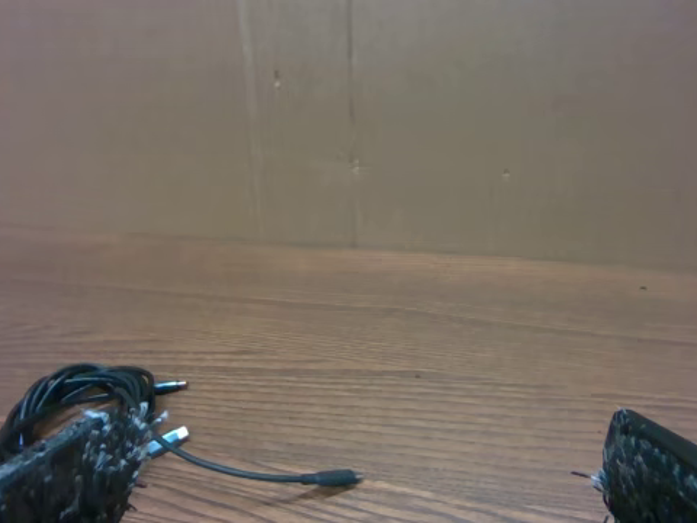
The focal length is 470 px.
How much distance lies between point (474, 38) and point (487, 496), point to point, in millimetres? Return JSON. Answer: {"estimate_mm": 462}
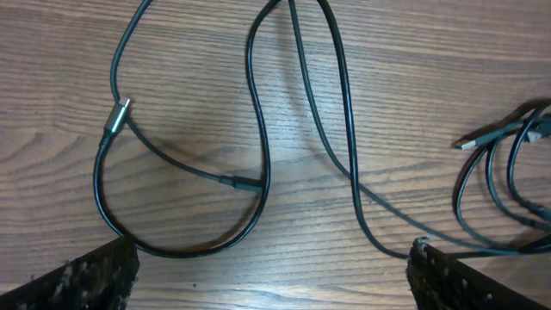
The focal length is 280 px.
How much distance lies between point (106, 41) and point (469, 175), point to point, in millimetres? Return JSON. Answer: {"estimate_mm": 331}
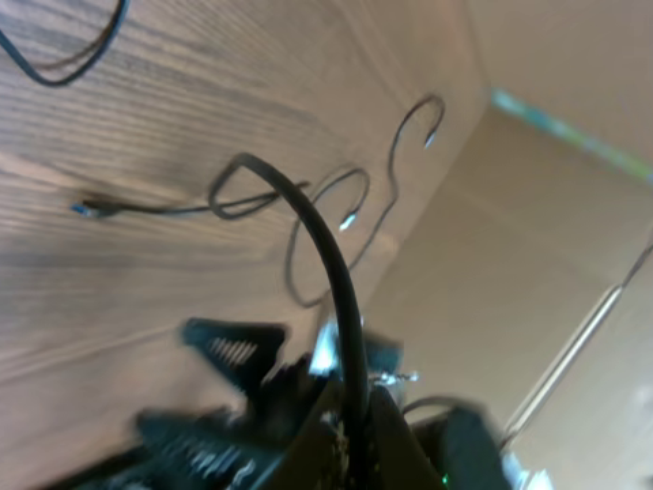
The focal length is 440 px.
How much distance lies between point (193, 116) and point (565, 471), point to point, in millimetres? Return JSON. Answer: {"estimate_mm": 994}
